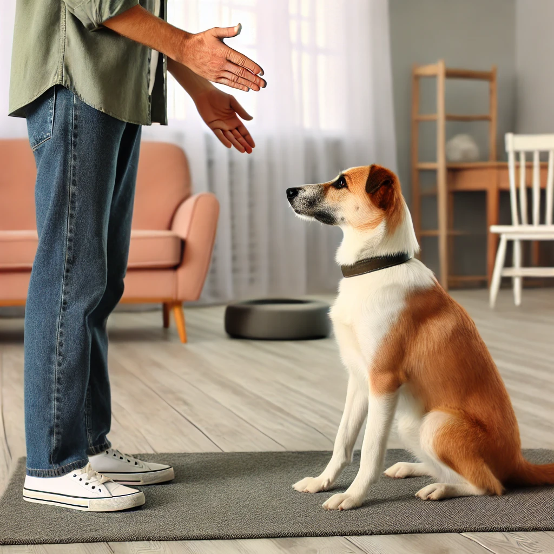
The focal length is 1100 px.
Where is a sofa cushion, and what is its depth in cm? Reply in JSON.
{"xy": [154, 249], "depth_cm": 465.1}
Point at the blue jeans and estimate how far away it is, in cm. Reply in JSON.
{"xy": [74, 274], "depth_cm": 265.1}
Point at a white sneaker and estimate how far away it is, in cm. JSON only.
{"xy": [82, 492], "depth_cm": 267.1}
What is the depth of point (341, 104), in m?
6.598
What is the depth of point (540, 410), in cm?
344.2
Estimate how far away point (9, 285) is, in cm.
454.7
